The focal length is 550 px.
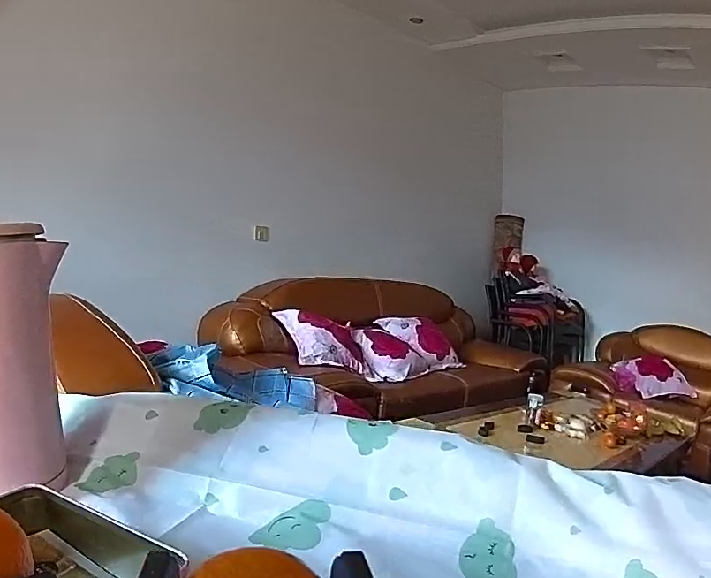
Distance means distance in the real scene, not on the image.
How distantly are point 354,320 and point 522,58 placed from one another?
8.792 ft

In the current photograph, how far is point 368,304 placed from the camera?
3297mm

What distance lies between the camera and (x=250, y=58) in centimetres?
299.9

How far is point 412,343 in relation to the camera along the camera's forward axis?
10.064 ft

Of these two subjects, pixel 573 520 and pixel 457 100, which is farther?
pixel 457 100

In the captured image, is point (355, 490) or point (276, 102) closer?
point (355, 490)

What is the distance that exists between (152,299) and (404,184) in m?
2.050

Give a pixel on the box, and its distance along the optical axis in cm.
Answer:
(104, 535), 26.7 cm

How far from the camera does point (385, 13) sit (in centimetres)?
363.5

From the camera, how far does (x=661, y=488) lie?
1.219 ft

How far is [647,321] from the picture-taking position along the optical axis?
380.5 cm

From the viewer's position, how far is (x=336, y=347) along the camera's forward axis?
2.564 meters

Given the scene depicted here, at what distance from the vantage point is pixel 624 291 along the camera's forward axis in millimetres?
3966

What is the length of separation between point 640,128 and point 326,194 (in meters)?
2.699

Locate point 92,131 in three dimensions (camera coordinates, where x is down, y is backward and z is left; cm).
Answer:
(-84.3, -238.3, 122.6)

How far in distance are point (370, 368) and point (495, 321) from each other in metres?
1.873

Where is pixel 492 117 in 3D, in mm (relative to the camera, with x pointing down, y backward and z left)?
(-1592, -4693, -1270)

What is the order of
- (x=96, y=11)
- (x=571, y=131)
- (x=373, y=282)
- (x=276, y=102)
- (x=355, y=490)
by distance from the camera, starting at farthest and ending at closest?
(x=571, y=131) → (x=373, y=282) → (x=276, y=102) → (x=96, y=11) → (x=355, y=490)
